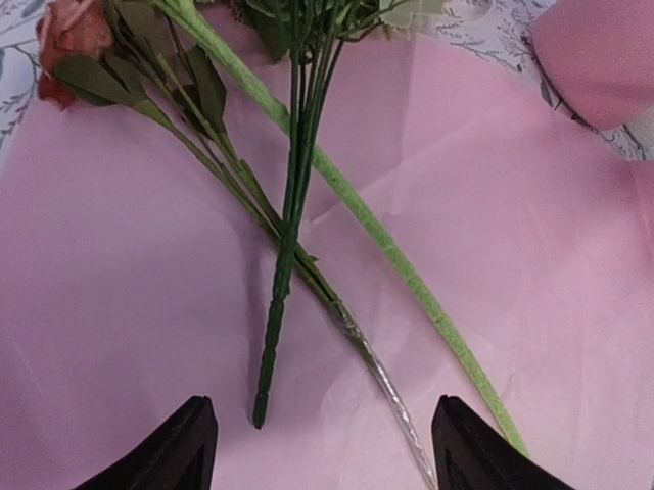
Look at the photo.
Which one's nearer, the point at (x=524, y=60) or the point at (x=459, y=329)? The point at (x=459, y=329) is closest.
Please report how much more distance separates the camera from the point at (x=593, y=234) than from the point at (x=330, y=226). The point at (x=593, y=234) is farther by 0.054m.
closer to camera: the point at (x=601, y=343) or the point at (x=392, y=272)? The point at (x=392, y=272) sits closer.
Judging from the image, how far is the point at (x=392, y=272) from the point at (x=459, y=329)? About 0.045m apart.
Please report the distance between the lens and the point at (x=544, y=145). Approximately 0.204m.
How far from the point at (x=330, y=226) is the point at (x=544, y=145)? I get 0.171m.
Could you tell me how far apart the point at (x=524, y=60) and the point at (x=601, y=343) really are? Straight line: 0.230m.
